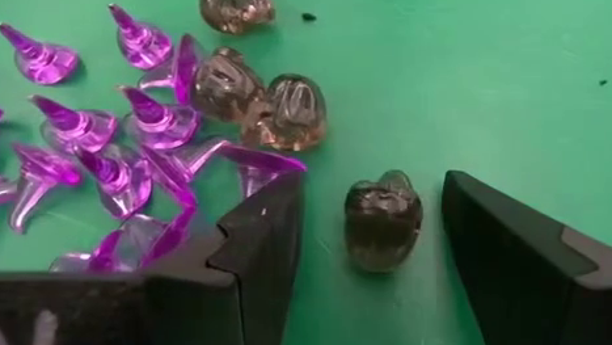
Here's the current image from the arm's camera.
Your fingertips get to the small purple trinket seen at column 45, row 60 if you move the hand 11 centimeters left, 2 centimeters up and 4 centimeters forward.
